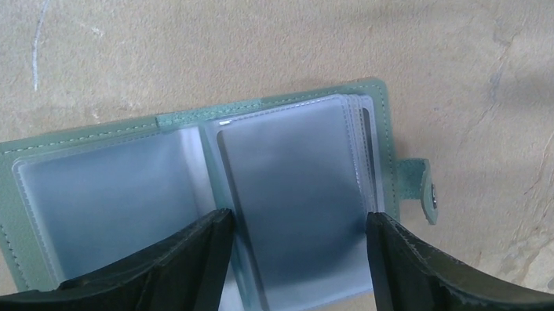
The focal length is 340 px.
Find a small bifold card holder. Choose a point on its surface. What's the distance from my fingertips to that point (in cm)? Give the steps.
Where the fingertips would meet: pixel (299, 217), depth ~ 14.8 cm
Small bifold card holder: pixel (95, 189), depth ~ 13.5 cm
Forward = object depth - fingertip depth = 13.5 - 14.8 = -1.3 cm
Right of the fingertips ~ -8.2 cm
Down from the fingertips ~ -1.3 cm
Total distance = sqrt(forward**2 + right**2 + down**2) = sqrt((-1.3)**2 + (-8.2)**2 + (-1.3)**2) = 8.4 cm
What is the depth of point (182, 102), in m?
0.142
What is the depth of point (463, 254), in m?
0.194
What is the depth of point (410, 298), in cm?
8.4
